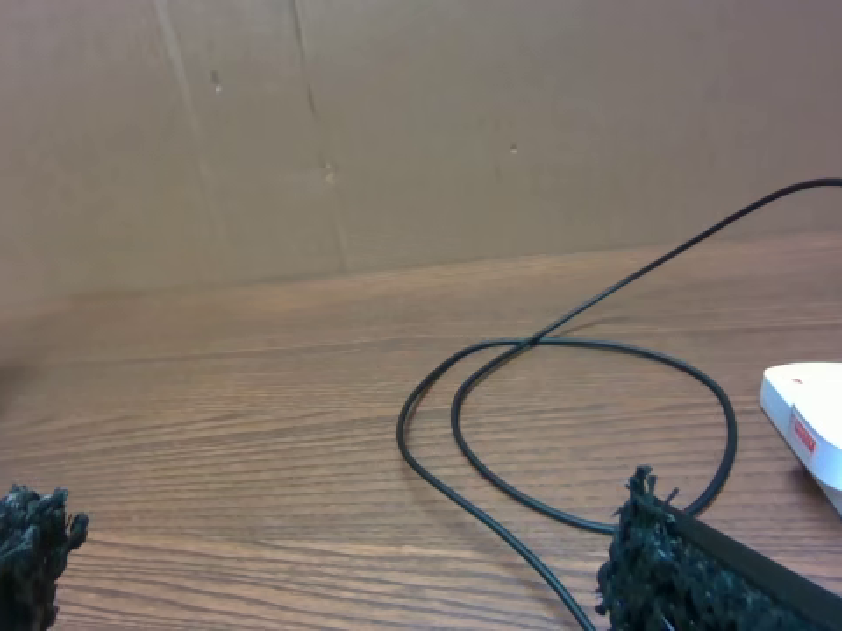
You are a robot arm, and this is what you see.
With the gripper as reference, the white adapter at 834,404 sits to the right.
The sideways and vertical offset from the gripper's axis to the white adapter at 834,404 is 233 mm to the right and 80 mm down.
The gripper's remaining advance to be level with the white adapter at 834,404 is 156 mm.
